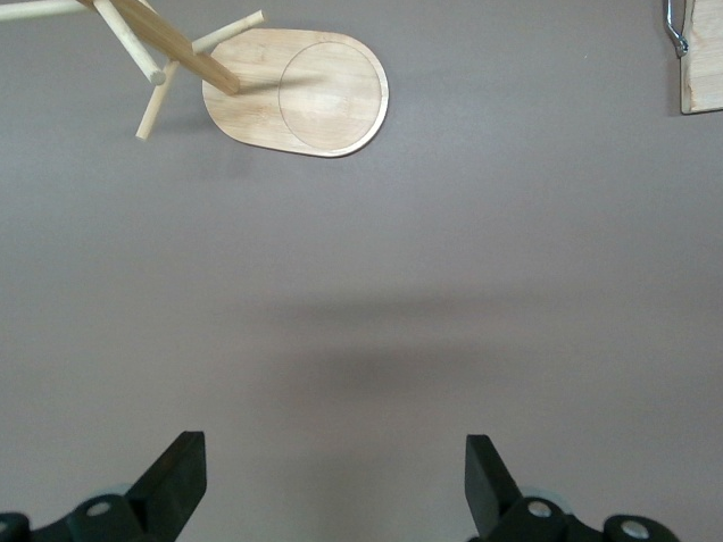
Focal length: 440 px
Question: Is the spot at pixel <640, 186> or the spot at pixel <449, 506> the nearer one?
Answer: spot at pixel <640, 186>

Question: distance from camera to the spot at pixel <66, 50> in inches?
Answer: 20.8

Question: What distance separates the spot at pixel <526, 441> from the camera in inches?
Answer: 22.2

